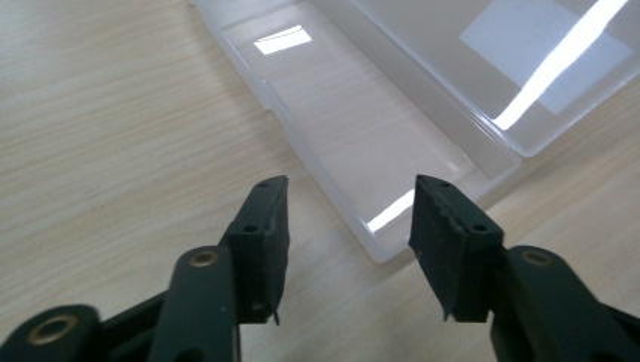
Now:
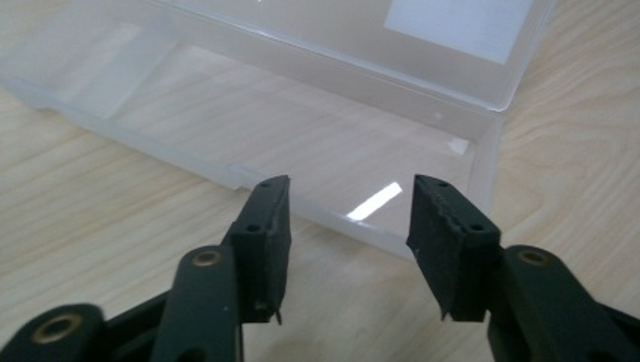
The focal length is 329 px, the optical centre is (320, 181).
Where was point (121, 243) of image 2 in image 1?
[337, 75]
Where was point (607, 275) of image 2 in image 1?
out of view
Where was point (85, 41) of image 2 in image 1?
out of view
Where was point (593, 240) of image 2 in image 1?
out of view
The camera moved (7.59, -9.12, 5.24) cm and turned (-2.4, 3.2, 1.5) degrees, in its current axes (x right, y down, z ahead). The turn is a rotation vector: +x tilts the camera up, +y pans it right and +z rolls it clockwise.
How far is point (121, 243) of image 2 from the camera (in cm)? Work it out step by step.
Match in image 1: (337, 75)
Lens distortion: small
Corrected for the turn = (337, 75) rotated by (2.4, -3.2, -1.5) degrees = (316, 60)
Shift in x = 316 − 121 = 195 px
Pixels from centre = 316 − 320 = -4 px
Depth = (focal length × move right − pixels from centre × move ahead) ÷ shift = (329 × 7.59 − (-4) × 5.24) ÷ 195 = (2497.11 − (-20.96)) ÷ 195 = 2518.07 ÷ 195 = 12.9 cm
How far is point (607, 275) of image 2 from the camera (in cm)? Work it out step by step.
Match in image 1: out of view, so can't triangulate
Depth ≈ 13.2 cm
